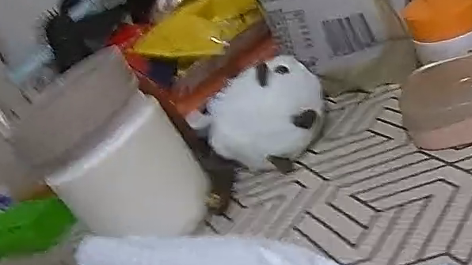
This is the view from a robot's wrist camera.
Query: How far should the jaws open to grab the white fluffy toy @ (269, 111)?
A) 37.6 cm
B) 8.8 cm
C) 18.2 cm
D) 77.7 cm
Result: B
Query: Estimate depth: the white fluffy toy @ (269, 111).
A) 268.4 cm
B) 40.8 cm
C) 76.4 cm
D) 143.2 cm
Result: B
